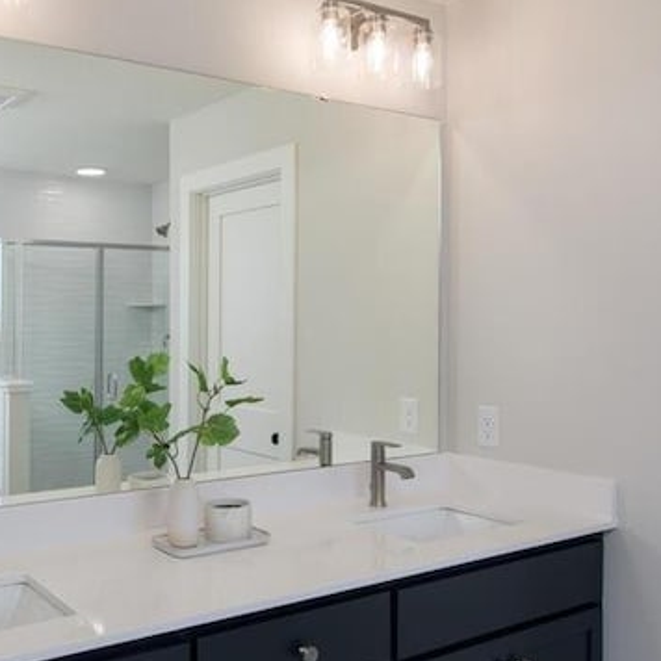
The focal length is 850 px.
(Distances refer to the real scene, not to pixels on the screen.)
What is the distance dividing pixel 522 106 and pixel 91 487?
156 cm

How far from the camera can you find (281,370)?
2355mm

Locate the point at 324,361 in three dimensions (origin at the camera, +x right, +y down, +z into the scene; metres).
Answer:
(-0.02, 0.09, 2.46)

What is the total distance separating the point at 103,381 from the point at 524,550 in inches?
42.1

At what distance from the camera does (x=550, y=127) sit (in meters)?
2.43

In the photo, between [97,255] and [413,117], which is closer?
[97,255]

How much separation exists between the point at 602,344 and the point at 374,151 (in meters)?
0.84

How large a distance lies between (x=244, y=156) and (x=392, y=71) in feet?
1.79

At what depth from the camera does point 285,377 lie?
2.37 metres

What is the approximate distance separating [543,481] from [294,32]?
4.53 feet

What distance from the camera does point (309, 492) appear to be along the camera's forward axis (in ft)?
7.68

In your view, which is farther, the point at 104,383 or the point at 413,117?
the point at 413,117

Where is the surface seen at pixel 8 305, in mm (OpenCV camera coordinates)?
(-722, -58, 1855)

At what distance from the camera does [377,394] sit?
256cm

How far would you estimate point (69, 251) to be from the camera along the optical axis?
1968mm

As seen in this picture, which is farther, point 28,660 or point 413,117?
point 413,117

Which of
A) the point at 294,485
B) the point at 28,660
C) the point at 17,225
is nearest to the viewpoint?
the point at 28,660

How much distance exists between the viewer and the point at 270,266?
2361 mm

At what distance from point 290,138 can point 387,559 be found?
1.17 meters

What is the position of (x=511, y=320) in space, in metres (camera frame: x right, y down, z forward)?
(0.50, -0.02, 2.50)

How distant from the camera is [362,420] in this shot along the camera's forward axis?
2527 millimetres

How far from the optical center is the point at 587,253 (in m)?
2.33

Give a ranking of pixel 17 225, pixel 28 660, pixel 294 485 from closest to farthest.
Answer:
pixel 28 660
pixel 17 225
pixel 294 485
